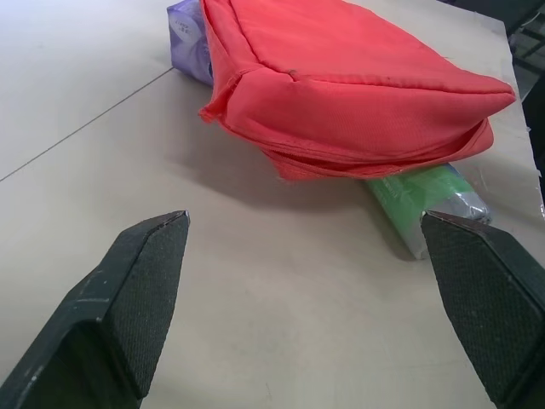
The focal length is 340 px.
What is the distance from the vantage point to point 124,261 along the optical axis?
66 mm

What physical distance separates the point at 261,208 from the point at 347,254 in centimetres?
6.0

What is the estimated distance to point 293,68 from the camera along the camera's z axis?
0.167m

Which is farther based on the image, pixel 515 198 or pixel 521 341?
pixel 515 198

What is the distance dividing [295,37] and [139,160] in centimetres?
13.0

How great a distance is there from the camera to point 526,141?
33.0 centimetres

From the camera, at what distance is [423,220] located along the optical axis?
4.01 inches

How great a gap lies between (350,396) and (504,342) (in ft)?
0.343

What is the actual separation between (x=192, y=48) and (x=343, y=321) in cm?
24.1

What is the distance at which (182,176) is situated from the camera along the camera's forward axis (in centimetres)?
22.0

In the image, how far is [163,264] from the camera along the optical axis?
8.0 cm

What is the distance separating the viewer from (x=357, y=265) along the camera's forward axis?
19.9cm

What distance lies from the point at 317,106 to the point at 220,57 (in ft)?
0.231

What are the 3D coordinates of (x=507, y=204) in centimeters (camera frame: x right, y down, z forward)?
(18.6, -0.1, 26.2)

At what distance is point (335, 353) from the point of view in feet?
0.533

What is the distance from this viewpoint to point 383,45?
0.244 meters

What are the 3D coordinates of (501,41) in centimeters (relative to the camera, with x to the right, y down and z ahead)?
(37.5, -27.0, 54.3)

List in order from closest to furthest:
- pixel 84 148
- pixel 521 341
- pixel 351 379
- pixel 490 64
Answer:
1. pixel 521 341
2. pixel 351 379
3. pixel 84 148
4. pixel 490 64

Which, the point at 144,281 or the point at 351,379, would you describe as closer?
the point at 144,281

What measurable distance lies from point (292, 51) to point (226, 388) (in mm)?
177

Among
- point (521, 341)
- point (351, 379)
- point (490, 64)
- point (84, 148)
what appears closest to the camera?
point (521, 341)

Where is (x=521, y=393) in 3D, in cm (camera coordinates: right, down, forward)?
(4.7, 3.5, 6.2)
